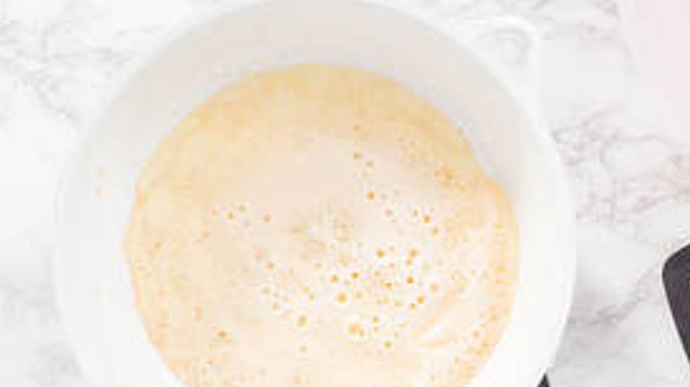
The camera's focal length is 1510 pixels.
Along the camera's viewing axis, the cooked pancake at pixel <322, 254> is 79.7cm out.
